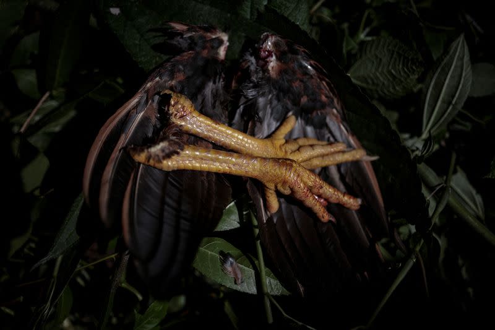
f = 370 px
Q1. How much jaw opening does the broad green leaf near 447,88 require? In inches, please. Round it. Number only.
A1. 1

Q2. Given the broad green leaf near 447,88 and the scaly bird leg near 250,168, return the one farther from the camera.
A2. broad green leaf

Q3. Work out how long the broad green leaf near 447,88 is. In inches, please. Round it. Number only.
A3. 3

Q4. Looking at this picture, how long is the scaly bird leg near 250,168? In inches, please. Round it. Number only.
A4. 6

